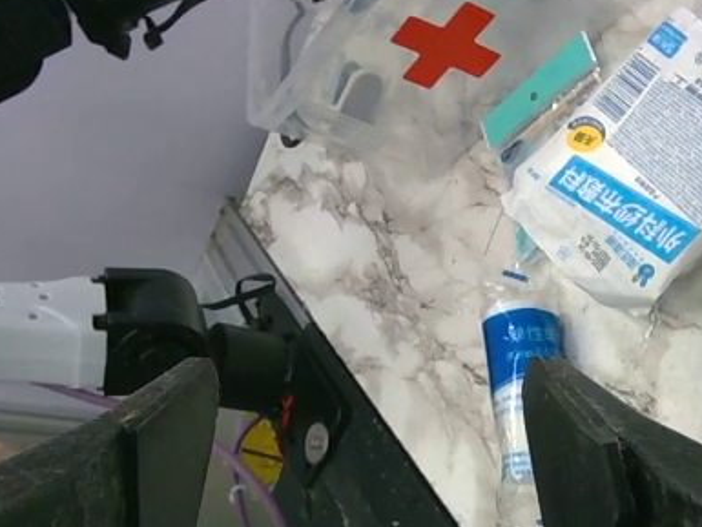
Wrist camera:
Prompt: camera to the spot at pixel (651,442) distance pls
A) 9.3 centimetres B) 6.6 centimetres C) 3.3 centimetres D) 4.6 centimetres
Response: A

Prompt: Out of the spot at pixel (35,356) and the spot at pixel (436,106), which is closer in?
A) the spot at pixel (436,106) B) the spot at pixel (35,356)
Response: A

Prompt: From where this photo was taken, how far away is the spot at pixel (119,372)?
A) 46.8 centimetres B) 176.4 centimetres C) 90.8 centimetres D) 24.1 centimetres
Response: A

Prompt: Is the spot at pixel (17,150) or is the spot at pixel (363,476) the farther one from the camera?
A) the spot at pixel (363,476) B) the spot at pixel (17,150)
Response: B

Prompt: Length of the straight line joining the spot at pixel (436,106) and the spot at pixel (17,150)?
A) 23.9 centimetres B) 47.2 centimetres
Response: B

Prompt: How far away does the spot at pixel (37,61) sit from the point where this was shot?
A) 53.8 centimetres B) 80.7 centimetres C) 35.8 centimetres D) 121.2 centimetres
Response: C

Prompt: Length of the straight line joining the spot at pixel (35,356) and the spot at pixel (119,372)?
A) 5.0 centimetres B) 2.8 centimetres
Response: A

